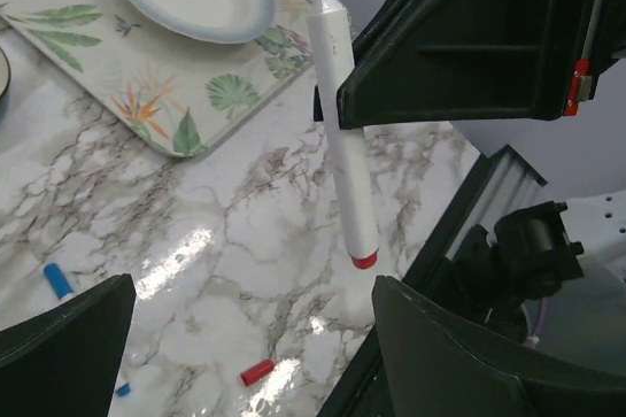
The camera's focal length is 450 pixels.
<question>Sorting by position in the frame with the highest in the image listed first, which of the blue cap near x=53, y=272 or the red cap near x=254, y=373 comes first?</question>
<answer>The blue cap.</answer>
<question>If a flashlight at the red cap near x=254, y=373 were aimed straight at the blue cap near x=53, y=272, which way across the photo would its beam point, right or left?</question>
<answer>Left.</answer>
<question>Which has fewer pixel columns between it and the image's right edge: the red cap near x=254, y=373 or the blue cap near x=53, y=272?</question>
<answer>The red cap.</answer>
